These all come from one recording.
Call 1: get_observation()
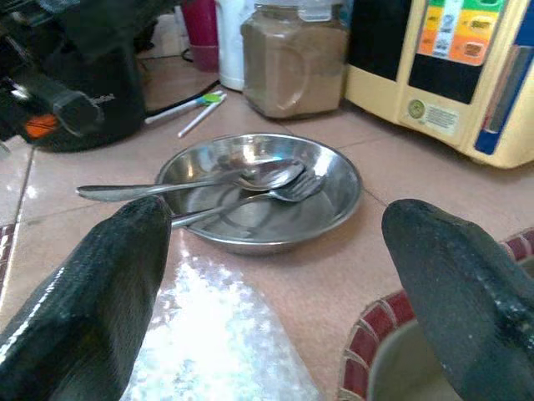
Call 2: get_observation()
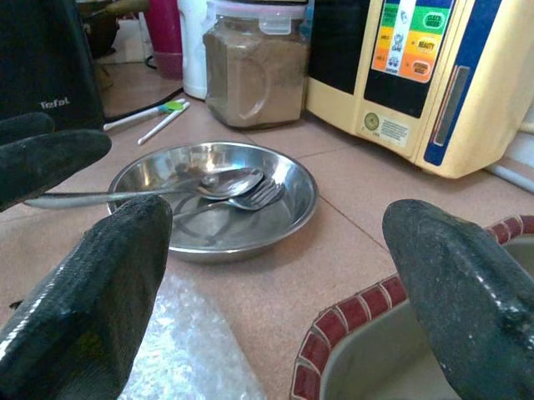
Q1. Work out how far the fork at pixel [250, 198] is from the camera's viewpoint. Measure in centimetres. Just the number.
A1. 30.1

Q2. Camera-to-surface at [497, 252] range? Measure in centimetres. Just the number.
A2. 6.5

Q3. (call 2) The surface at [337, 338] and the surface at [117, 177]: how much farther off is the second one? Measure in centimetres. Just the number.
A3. 6.5

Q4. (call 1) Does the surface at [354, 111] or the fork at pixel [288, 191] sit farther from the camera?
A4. surface at [354, 111]

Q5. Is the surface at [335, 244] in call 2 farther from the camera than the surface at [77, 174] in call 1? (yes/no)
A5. No.

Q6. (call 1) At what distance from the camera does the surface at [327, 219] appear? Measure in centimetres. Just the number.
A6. 26.6

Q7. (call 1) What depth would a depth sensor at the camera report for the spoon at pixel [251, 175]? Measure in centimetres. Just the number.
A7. 30.8

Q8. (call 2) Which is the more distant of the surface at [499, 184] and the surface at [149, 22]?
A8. surface at [149, 22]

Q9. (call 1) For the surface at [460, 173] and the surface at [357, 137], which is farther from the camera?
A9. surface at [357, 137]

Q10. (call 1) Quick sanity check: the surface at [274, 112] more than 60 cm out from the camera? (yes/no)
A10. No.

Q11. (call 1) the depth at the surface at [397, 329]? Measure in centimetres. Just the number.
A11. 20.9

